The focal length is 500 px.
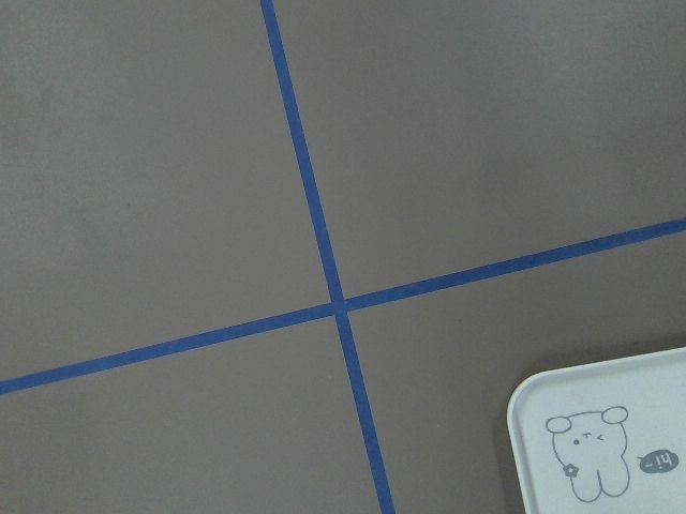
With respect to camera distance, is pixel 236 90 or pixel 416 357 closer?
pixel 416 357

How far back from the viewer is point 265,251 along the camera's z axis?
0.385m

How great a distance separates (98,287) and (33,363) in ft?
0.250

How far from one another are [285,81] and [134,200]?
15.2 cm

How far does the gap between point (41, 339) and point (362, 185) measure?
276 millimetres

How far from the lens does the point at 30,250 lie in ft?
1.289

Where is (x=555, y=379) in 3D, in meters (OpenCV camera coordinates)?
(0.154, 0.087, 0.362)

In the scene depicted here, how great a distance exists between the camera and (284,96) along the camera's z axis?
397 mm

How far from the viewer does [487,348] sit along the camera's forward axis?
371 millimetres

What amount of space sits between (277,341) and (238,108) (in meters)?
0.186

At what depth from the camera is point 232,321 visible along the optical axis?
38.1cm

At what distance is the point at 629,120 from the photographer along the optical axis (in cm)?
38.4

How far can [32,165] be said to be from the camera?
400mm

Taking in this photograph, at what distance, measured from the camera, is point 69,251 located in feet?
1.284

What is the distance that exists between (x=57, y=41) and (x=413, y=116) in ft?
0.982

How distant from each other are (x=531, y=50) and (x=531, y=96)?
0.038m

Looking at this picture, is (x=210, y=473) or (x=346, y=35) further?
(x=346, y=35)

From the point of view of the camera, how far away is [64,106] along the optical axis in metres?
0.404

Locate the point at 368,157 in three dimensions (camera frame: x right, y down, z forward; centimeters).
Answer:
(1.9, -8.0, 39.0)

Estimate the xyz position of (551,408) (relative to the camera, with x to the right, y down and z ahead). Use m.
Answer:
(0.151, 0.108, 0.361)
